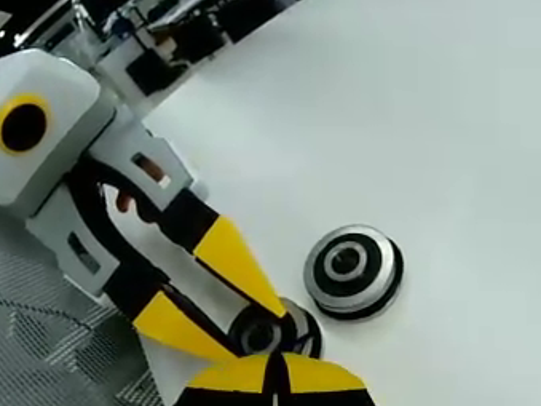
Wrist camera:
The distance separating the surface at column 128, row 31 and the surface at column 292, row 114 is roughly 123 inches.
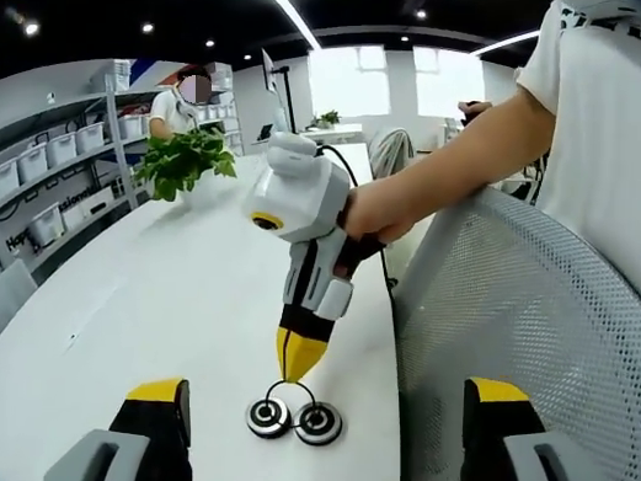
The distance separating the surface at column 375, row 106 and the surface at column 514, row 262 is roughly 212 inches.
